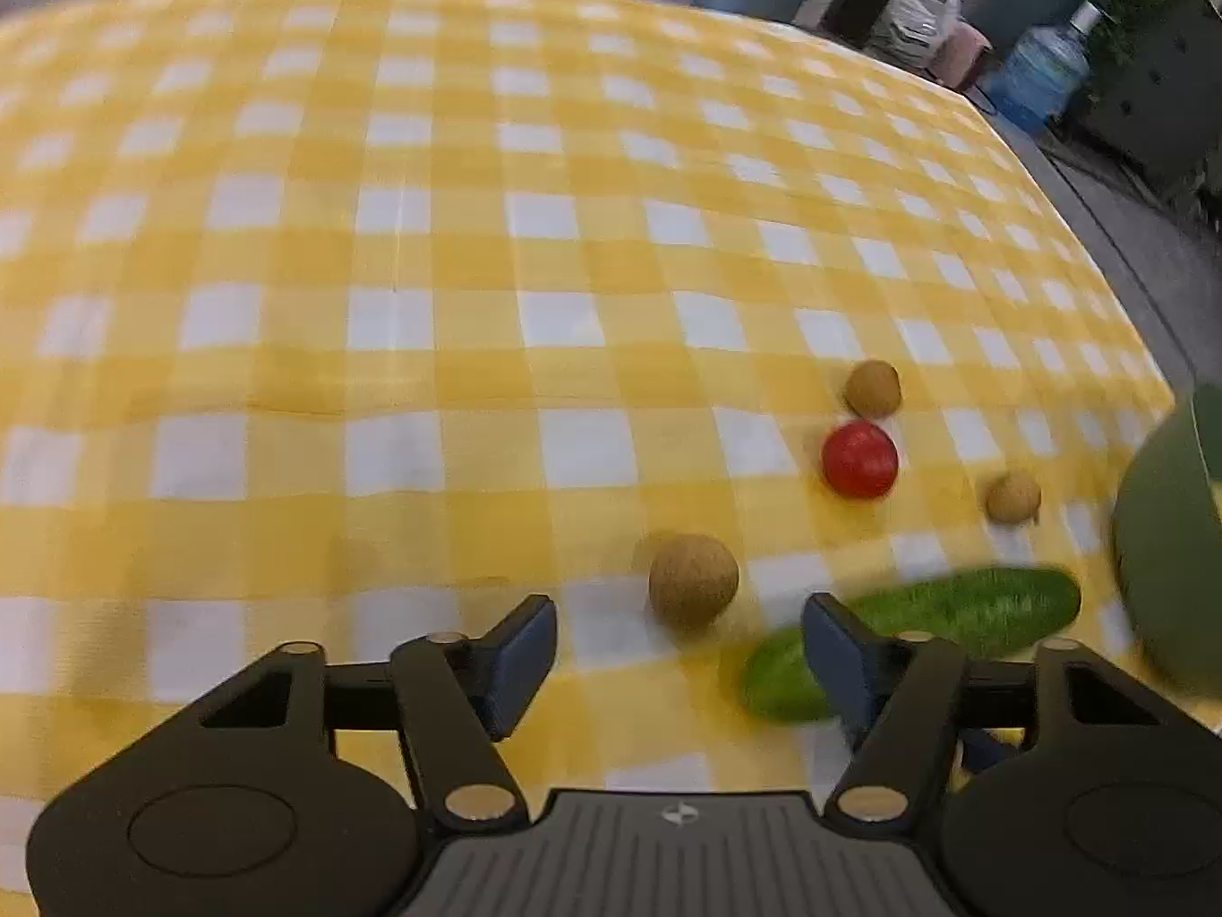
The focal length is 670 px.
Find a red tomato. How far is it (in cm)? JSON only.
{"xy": [857, 455], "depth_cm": 23.8}
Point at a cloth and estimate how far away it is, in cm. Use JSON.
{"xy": [374, 302], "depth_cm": 21.2}
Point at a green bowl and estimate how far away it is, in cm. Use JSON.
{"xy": [1185, 596], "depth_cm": 24.3}
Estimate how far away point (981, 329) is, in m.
0.354
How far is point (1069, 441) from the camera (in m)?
0.338
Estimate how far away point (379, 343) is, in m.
0.205
